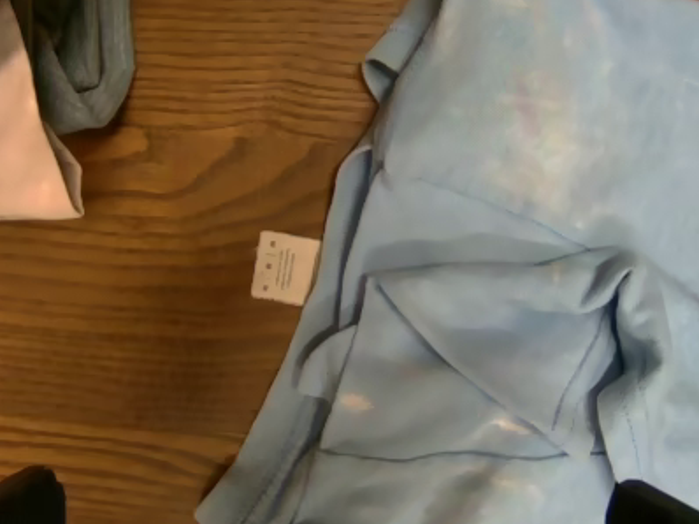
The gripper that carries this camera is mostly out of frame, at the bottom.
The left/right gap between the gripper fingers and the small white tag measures 2.0 centimeters to the left.
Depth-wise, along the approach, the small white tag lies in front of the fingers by 13.8 centimeters.
